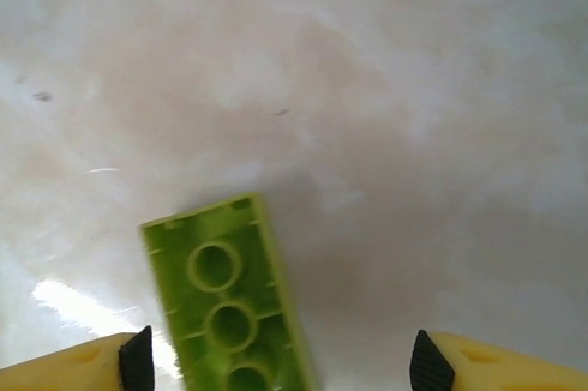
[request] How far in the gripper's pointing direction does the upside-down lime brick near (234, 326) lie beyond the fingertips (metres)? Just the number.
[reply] 0.028
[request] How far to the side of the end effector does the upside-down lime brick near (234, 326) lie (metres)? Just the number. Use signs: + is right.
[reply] -0.012
